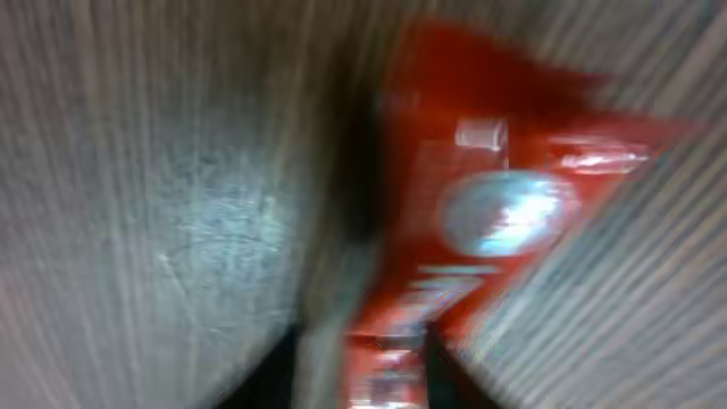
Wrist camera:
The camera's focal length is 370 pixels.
> Checking: how far is the point at (604, 302) from the point at (520, 226) (inches)? Number only.
1.6
> What depth does the camera see the point at (322, 325) at (inches)? Number only.
3.8
> Work out how far the point at (212, 234) is from the camera's viewpoint. In inches, please. Number only.
3.2
> Tell me if the point at (723, 301) is nearer to the camera than 2 inches.
No
> The point at (520, 226) is how far from the camera (inches)? Number only.
2.7
> Based on this photo, what's the distance between the point at (723, 301) and the point at (322, 325) (inches)? Number only.
3.8
